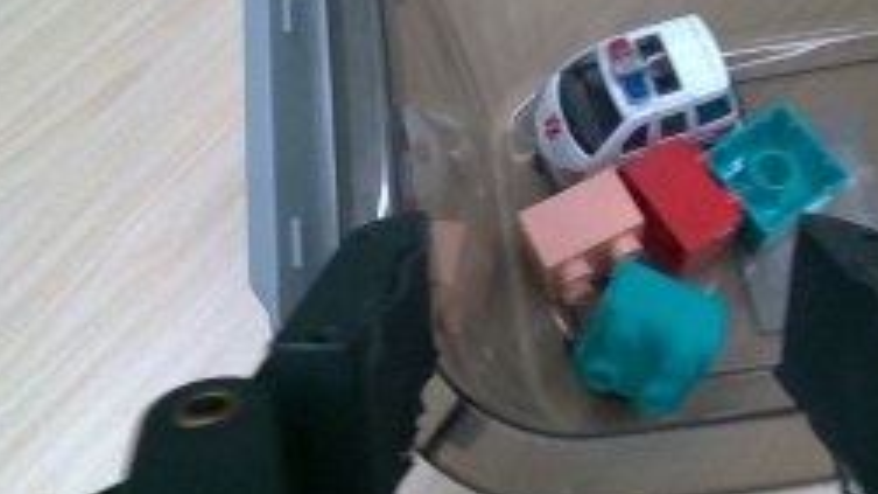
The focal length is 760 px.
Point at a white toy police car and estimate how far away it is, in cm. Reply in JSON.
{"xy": [641, 85], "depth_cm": 22.3}
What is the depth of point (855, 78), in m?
0.265
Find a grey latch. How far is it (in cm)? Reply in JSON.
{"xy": [281, 145], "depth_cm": 14.7}
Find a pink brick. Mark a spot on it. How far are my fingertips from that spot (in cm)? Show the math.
Where the fingertips would meet: pixel (610, 285), depth ≈ 11.4 cm
Pink brick: pixel (585, 236), depth ≈ 21.6 cm
Forward = object depth − fingertip depth = 21.6 − 11.4 = 10.2 cm
Right of the fingertips ≈ 0.2 cm
Down from the fingertips ≈ -0.7 cm
Total distance = √(forward² + right² + down²) = √(10.2² + 0.2² + (-0.7)²) = 10.2 cm
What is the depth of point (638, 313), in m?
0.207
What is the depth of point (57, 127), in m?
0.283
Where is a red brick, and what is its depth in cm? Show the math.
Position in the image: (680, 201)
Opposite edges: (644, 226), (723, 187)
Apparent span = √((723 − 644)² + (226 − 187)²) = 88 px
Actual span ≈ 2.5 cm
Depth = focal length × actual span / apparent span = 760 × 2.5 / 88 = 21.6 cm
